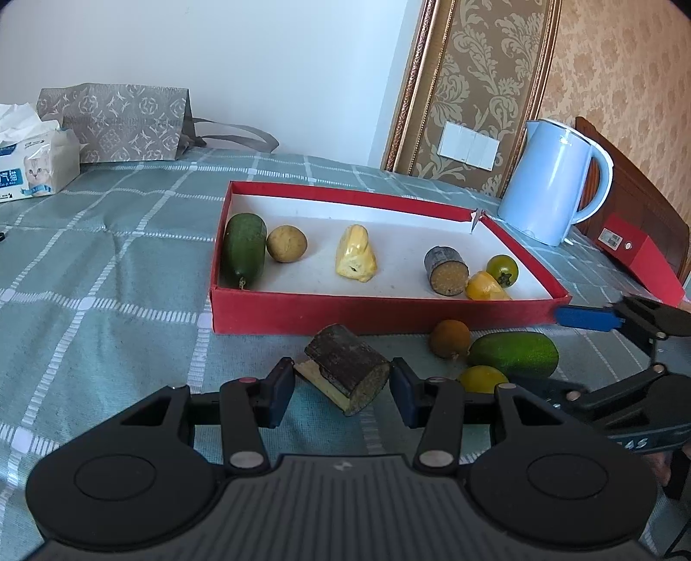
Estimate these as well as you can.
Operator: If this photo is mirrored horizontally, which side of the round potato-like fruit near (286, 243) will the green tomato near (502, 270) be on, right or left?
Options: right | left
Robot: left
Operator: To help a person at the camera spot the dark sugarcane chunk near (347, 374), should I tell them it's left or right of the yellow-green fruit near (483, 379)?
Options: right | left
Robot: left
